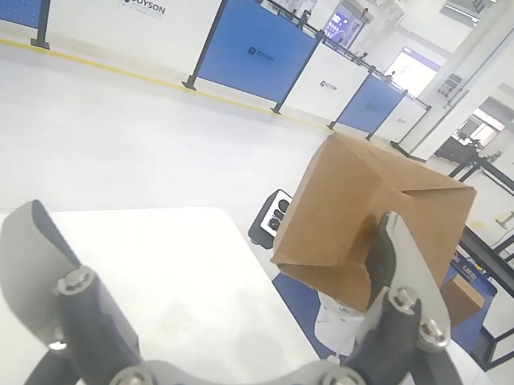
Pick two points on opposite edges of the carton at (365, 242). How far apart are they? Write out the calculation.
Physical span ≈ 8.4 cm
Endpoints: (338, 301), (406, 158)
Apparent span = √((406 − 338)² + (301 − 158)²) = 158 px
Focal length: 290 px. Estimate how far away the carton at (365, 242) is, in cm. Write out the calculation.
Depth = focal length × physical span / apparent span = 290 × 8.4 / 158 = 15.4 cm
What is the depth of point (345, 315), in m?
0.328
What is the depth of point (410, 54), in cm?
603.6
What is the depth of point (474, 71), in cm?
492.9
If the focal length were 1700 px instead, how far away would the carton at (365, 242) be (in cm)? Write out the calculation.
Depth = focal length × physical span / apparent span = 1700 × 8.4 / 158 = 90.4 cm
